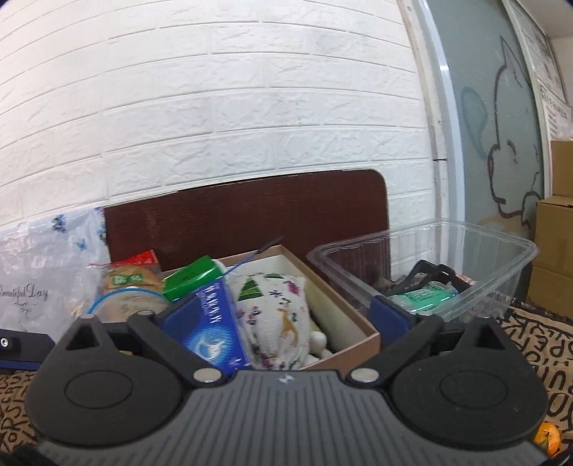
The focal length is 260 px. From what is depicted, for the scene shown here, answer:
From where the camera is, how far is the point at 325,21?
418 mm

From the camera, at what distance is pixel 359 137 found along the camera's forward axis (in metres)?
0.479

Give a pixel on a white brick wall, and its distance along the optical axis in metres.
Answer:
[215,90], 0.384 metres

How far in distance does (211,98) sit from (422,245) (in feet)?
1.433

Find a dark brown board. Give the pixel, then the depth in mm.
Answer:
[251, 215], 398 mm

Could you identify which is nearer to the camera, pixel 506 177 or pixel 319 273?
pixel 319 273

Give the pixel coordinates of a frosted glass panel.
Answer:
[501,108]

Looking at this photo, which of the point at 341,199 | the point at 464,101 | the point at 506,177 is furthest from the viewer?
the point at 506,177

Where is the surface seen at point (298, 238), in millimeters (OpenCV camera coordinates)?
(18, 8, 423)

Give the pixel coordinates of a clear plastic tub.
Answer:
[466,247]

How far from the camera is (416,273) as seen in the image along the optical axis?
13.52 inches

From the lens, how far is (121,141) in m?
0.349

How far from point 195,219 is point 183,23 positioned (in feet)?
1.176

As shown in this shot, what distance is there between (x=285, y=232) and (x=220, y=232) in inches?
3.95

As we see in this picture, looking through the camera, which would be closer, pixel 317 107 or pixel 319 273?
pixel 319 273

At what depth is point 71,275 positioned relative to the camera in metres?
0.321

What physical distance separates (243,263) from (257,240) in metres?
0.042

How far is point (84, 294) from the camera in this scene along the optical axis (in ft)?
1.089

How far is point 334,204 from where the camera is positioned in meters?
0.432

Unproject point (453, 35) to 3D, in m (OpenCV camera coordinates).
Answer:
(0.498, -0.591, 0.511)

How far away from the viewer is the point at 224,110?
0.396m
